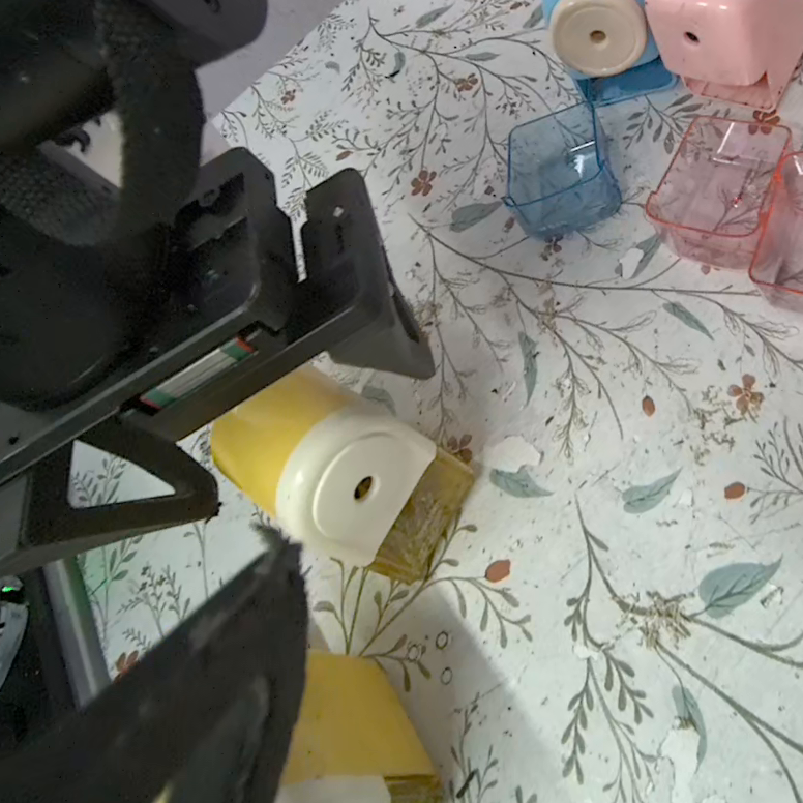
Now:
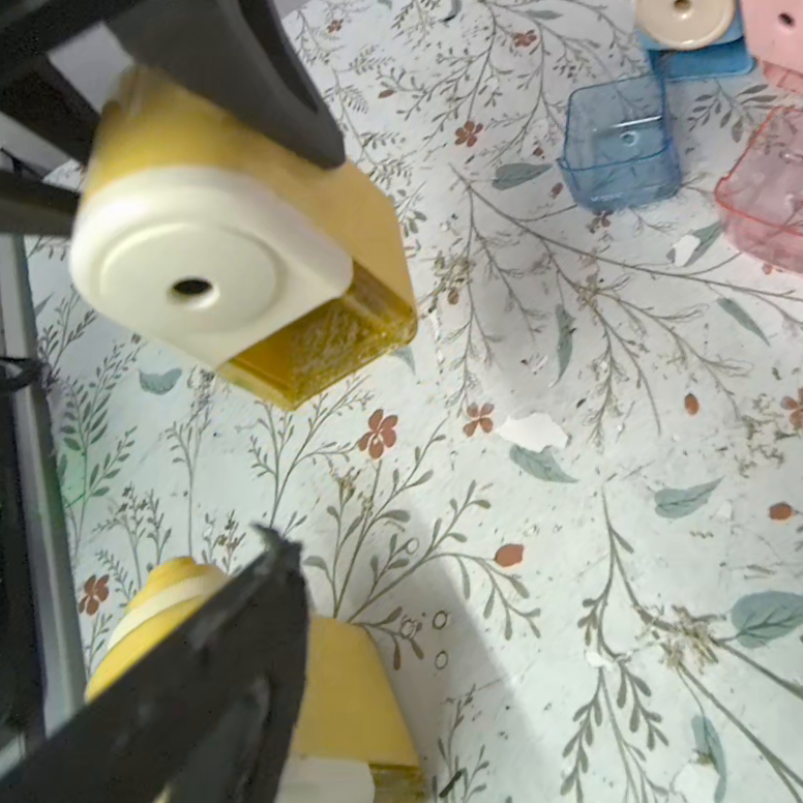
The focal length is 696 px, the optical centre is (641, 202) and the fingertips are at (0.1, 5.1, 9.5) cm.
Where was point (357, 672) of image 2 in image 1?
[369, 695]
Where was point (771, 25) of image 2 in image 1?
[679, 44]
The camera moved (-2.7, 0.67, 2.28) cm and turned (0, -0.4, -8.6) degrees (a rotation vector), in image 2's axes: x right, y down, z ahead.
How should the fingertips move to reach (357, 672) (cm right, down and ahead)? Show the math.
Match in image 1: (369, 695)
Lens distortion: small, but non-square pixels can throw off triangulation
Depth ≈ 22.4 cm
Right of the camera ≈ -9.2 cm
Down from the camera ≈ 14.2 cm
From the fingertips = (right, down, depth) - fingertips = (-9.2, 14.2, 22.4) - (0.1, 5.1, 9.5) = (-9.3, 9.1, 12.9) cm
Is that point where the fingertips would close? no
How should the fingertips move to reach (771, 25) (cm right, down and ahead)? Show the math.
Match in image 1: (679, 44)
Lens distortion: small
With the camera's turn undone = (679, 44) rotated by (0, 0.4, 8.6) degrees = (707, 52)
Parallax in x = 707 - 771 = -64 px
Pixels from centre = 707 - 641 = 66 px
Depth = (focal length · move right - pixels from centre · move ahead) / parallax = (696 · (-2.7) - 66 · 2.28) / (-64) = (-1879.2 - 150.48) / (-64) = -2029.68 / (-64) = 31.7 cm
Right of the camera ≈ 5.9 cm
Down from the camera ≈ -7.5 cm
From the fingertips = (right, down, depth) - fingertips = (5.9, -7.5, 31.7) - (0.1, 5.1, 9.5) = (5.8, -12.6, 22.2) cm
Is that point where the fingertips would close? no
